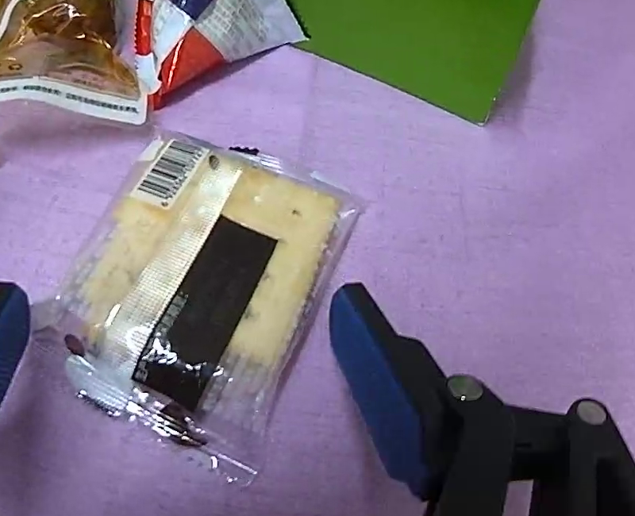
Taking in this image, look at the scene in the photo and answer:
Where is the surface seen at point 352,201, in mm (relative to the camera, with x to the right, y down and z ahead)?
(11, -17, 151)

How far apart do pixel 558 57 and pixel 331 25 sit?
127 millimetres

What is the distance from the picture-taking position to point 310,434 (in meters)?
0.117

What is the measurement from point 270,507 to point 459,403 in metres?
0.053

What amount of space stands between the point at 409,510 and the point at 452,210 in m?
0.091

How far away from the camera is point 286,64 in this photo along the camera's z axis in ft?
0.579

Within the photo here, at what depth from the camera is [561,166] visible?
0.570ft

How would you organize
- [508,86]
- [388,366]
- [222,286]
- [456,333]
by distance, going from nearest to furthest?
[388,366]
[222,286]
[456,333]
[508,86]

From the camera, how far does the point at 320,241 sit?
12.7cm

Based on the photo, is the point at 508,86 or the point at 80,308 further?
the point at 508,86

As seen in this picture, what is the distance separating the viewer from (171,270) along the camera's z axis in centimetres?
11.5

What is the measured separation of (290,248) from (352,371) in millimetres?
35

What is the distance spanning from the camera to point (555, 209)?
163mm

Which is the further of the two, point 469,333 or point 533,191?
point 533,191

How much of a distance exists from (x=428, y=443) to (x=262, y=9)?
0.493 ft

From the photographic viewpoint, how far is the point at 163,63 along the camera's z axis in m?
0.151

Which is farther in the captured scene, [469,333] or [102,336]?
[469,333]

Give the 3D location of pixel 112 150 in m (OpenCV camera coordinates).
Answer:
(-0.066, -0.034, 0.145)

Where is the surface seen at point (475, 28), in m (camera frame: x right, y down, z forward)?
(0.057, -0.071, 0.143)

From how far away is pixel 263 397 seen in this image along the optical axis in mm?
112

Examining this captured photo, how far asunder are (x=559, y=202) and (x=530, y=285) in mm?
39

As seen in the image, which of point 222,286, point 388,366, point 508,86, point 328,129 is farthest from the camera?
point 508,86

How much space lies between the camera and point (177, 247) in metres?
0.118
